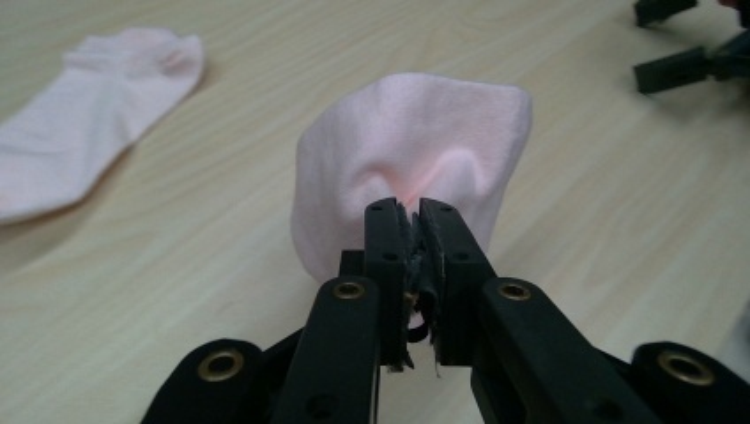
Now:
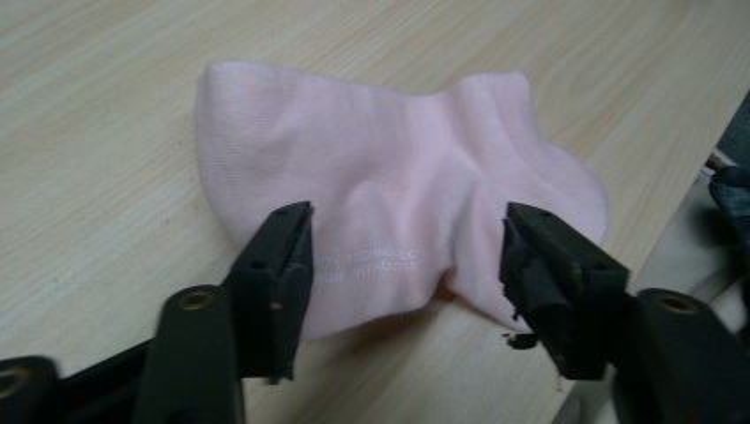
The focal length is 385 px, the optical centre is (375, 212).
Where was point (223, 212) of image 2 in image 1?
hidden
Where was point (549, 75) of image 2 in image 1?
[612, 218]
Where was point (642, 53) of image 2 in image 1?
[689, 199]
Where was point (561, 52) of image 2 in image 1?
[621, 199]
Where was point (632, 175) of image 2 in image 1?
[687, 301]
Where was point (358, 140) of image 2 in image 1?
hidden
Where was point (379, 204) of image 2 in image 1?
hidden
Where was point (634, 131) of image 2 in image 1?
[686, 264]
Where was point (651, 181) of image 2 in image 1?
[705, 306]
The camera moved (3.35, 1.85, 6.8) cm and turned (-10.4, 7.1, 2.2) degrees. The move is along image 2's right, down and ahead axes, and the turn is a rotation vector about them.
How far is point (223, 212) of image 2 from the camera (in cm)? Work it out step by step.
In image 1: hidden, so can't triangulate
Depth by eye: about 11.3 cm
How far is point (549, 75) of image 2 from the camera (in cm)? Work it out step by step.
In image 1: (612, 218)
Lens distortion: small
Without the rotation = (612, 218) rotated by (10.4, -7.1, -2.2) degrees = (552, 142)
Disparity in y = 142 - 75 = 67 px
Pixels from centre = 142 - 212 = -70 px
Depth = (focal length * move down - pixels from centre * move ahead) / disparity = (385 * 1.85 - (-70) * 6.8) / 67 = (712.25 - (-476)) / 67 = 1188.25 / 67 = 17.7 cm
